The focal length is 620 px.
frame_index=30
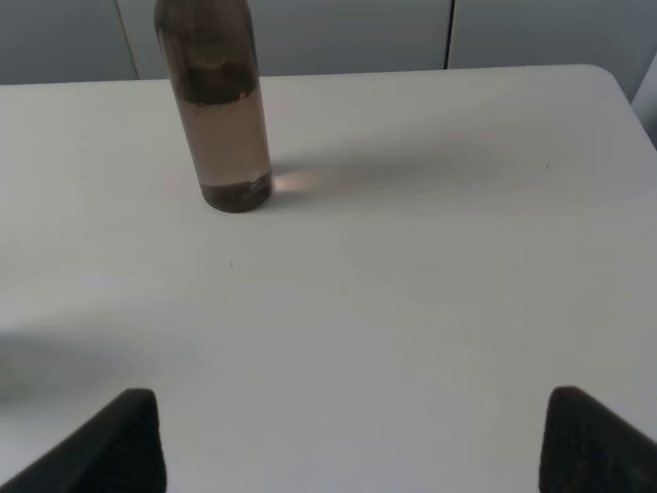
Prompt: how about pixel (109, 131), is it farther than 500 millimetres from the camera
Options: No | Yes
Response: Yes

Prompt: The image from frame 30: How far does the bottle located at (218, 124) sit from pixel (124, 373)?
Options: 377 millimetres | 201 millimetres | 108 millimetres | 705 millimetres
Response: 201 millimetres

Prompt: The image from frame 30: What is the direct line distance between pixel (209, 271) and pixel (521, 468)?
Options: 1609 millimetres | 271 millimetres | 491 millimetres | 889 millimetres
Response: 271 millimetres

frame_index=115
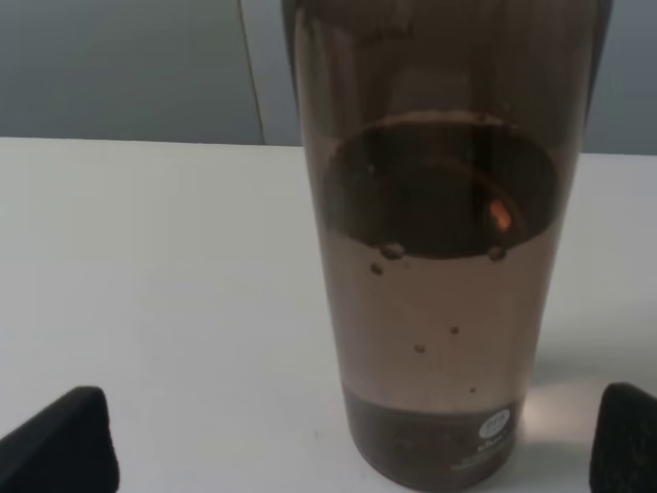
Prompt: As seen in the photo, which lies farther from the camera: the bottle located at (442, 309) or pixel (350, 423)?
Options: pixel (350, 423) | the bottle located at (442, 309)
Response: pixel (350, 423)

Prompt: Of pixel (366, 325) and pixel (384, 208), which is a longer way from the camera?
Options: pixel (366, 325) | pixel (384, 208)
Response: pixel (366, 325)

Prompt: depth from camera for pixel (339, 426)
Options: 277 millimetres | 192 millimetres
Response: 277 millimetres

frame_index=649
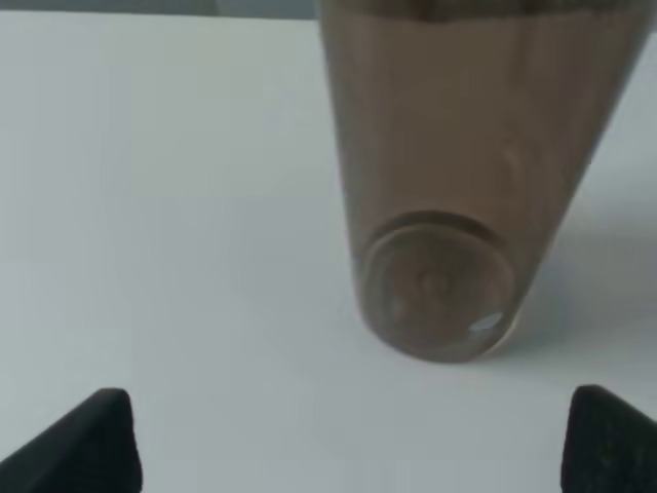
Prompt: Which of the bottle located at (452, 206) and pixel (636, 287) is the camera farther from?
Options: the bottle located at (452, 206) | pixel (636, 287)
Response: pixel (636, 287)

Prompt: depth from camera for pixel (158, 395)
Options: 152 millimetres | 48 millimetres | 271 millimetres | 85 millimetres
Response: 271 millimetres

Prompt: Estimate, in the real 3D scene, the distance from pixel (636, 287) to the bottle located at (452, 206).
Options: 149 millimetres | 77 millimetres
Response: 149 millimetres

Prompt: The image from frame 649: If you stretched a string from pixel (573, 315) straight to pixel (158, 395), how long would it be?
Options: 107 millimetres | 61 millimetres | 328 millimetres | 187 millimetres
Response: 187 millimetres

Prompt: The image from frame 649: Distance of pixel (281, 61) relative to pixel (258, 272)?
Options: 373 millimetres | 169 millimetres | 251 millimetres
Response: 169 millimetres

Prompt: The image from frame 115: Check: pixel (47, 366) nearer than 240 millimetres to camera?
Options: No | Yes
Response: No

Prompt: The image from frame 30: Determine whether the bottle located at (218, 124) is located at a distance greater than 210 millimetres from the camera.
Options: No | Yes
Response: Yes

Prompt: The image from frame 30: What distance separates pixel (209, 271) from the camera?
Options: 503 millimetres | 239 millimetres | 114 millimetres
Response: 503 millimetres

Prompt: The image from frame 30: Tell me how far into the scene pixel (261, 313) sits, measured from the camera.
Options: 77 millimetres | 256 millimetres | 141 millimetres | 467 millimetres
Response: 467 millimetres

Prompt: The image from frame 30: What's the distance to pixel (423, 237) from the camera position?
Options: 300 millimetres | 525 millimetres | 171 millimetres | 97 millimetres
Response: 525 millimetres

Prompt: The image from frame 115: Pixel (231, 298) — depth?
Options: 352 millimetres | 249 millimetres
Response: 352 millimetres

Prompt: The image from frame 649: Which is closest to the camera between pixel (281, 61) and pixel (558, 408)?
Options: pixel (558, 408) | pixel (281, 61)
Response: pixel (558, 408)

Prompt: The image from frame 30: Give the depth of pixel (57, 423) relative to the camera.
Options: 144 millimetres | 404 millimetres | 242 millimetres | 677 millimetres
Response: 404 millimetres

